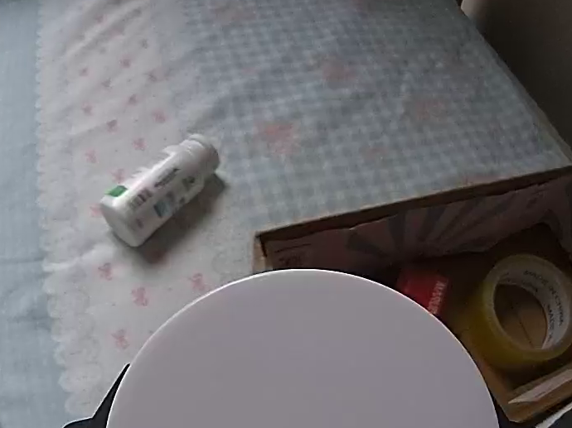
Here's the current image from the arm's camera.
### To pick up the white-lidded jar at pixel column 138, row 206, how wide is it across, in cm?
roughly 4.4 centimeters

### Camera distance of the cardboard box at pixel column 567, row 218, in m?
Estimated at 0.451 meters.

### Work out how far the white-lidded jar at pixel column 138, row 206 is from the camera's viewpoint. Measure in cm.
That's 38.9 centimeters.

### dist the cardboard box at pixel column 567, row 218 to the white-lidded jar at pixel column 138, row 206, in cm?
Straight line: 39.1 centimeters.

